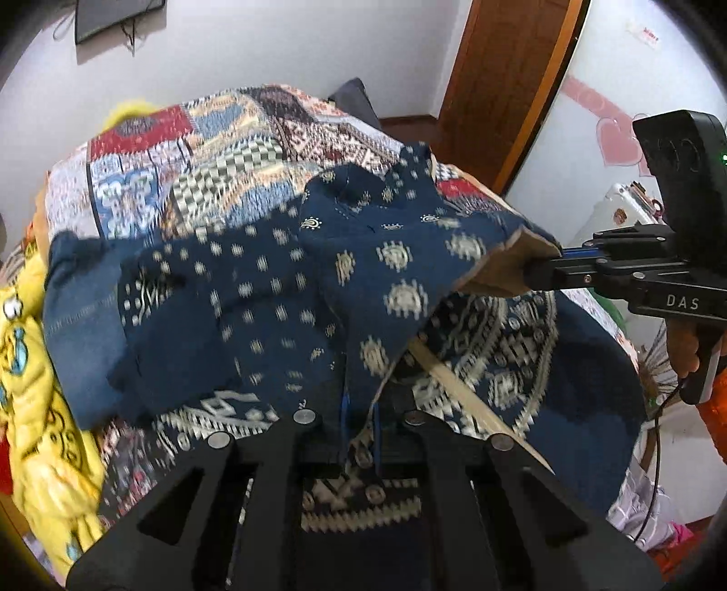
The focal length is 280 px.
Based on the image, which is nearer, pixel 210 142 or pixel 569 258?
pixel 569 258

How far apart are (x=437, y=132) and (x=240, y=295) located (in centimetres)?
217.7

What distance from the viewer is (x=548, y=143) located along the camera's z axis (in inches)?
34.77

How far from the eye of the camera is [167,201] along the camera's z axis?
0.339 m

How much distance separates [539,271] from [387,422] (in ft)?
0.402

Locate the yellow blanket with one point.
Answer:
[32, 364]

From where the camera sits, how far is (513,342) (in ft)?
0.772

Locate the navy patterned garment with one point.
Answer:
[373,273]

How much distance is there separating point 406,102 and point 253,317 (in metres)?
2.065

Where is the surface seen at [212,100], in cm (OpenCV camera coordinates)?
(-35.5, -45.8, 46.7)

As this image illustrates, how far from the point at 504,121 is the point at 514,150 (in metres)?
0.741

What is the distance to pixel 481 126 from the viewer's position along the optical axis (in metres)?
1.621

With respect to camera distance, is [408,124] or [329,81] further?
[408,124]

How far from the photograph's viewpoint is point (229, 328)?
217 mm

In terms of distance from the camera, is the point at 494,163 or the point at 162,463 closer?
the point at 162,463

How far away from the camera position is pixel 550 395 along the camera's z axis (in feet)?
0.626

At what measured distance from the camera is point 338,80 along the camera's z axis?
4.039 feet

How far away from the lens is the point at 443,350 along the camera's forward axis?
0.743 feet

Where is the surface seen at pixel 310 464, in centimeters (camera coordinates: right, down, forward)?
(-1.5, 4.7, 6.7)
